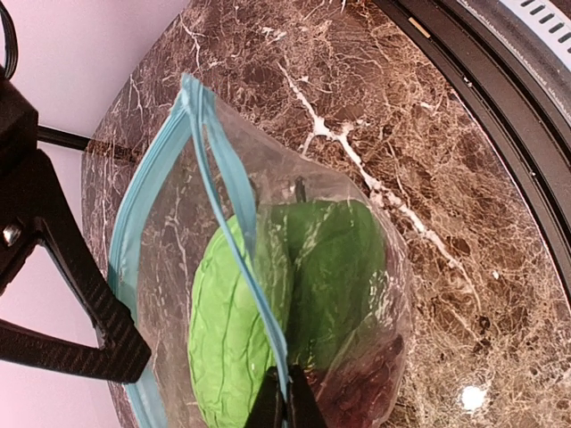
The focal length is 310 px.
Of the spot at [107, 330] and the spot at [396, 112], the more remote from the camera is the spot at [396, 112].
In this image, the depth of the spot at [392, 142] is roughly 21.9cm.
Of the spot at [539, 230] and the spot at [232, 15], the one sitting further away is the spot at [232, 15].
